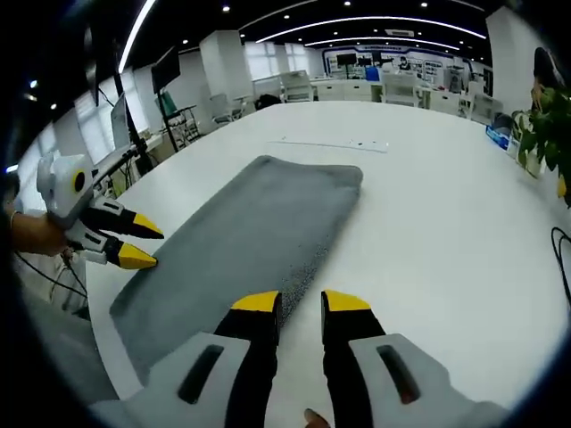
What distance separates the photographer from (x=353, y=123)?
50.3cm

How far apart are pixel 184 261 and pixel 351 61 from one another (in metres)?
5.889

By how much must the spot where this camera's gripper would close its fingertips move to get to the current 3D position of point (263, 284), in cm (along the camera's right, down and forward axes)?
(-3.7, 0.8, 1.8)

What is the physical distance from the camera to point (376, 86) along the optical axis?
2.030m

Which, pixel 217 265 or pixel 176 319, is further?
pixel 217 265

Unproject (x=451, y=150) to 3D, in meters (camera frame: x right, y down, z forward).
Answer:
(0.367, -0.137, 0.315)

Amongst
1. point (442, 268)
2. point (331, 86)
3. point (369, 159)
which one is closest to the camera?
point (442, 268)

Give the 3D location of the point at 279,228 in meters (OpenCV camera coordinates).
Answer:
(-0.016, 0.022, 0.200)

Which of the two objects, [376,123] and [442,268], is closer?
[442,268]

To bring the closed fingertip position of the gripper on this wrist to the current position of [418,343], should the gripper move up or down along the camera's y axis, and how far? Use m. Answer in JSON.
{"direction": "down", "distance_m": 0.053}

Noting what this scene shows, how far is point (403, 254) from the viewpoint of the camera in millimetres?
166

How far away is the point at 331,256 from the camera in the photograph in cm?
18.4

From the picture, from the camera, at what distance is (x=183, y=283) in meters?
0.152

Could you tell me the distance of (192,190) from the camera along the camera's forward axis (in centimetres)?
35.2

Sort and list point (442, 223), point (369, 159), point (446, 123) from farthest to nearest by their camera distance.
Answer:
point (446, 123) → point (369, 159) → point (442, 223)

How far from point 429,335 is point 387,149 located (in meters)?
0.346

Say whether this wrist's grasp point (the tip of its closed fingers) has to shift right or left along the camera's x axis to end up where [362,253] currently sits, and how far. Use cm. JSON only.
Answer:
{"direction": "right", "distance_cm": 5.7}

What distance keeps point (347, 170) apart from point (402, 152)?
176 millimetres

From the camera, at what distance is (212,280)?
0.154m

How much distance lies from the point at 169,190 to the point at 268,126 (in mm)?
408

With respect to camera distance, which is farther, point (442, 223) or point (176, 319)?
point (442, 223)

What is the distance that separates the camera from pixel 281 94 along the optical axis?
254.3 cm

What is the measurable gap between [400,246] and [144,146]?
3.339 ft

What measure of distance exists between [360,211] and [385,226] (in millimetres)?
37

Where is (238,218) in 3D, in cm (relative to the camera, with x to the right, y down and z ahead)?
(-6.9, 1.3, 22.4)

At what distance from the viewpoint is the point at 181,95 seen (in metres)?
3.346

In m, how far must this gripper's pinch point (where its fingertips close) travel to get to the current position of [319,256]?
0.043
